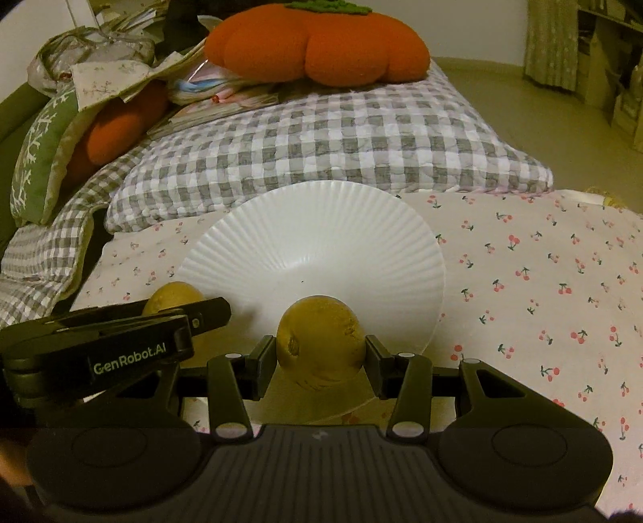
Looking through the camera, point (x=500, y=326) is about 7.7 in away.
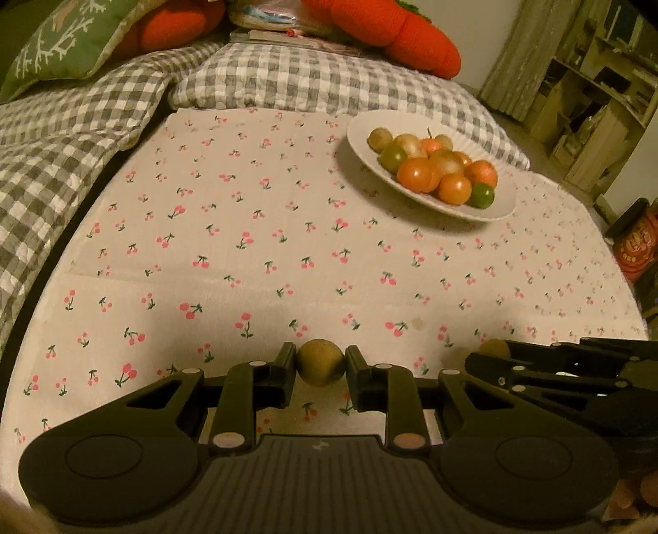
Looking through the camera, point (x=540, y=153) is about 60.9 in away.
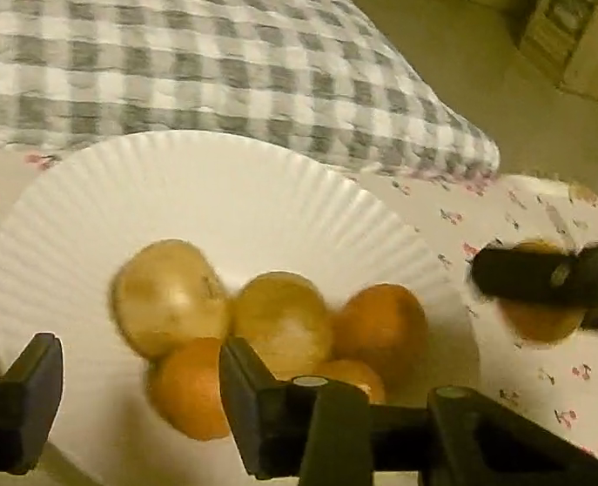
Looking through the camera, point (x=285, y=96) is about 15.4 in away.
